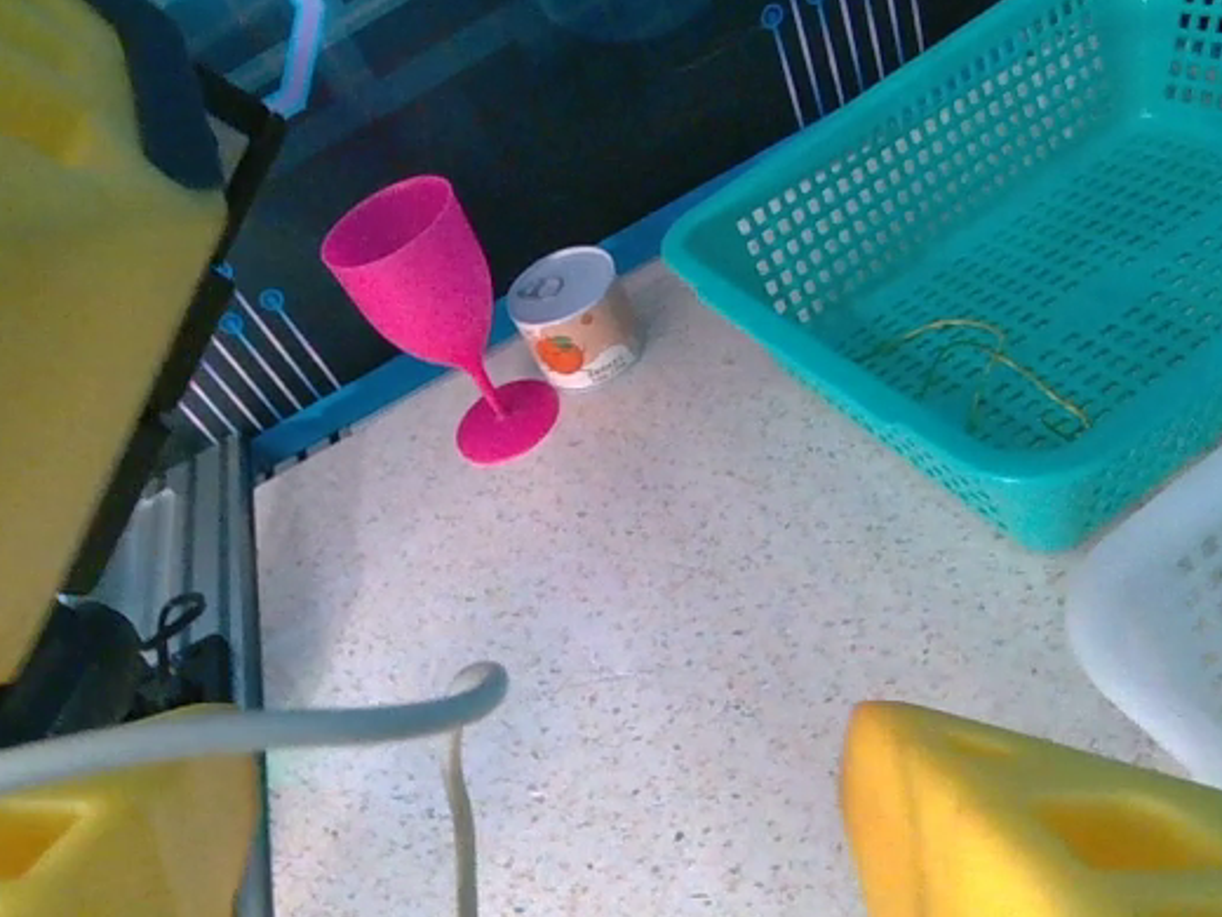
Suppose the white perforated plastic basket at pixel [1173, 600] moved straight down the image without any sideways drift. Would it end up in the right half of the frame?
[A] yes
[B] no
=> A
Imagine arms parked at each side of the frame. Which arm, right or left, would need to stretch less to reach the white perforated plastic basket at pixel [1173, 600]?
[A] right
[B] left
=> A
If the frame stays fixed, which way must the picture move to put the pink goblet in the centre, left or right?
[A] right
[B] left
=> A
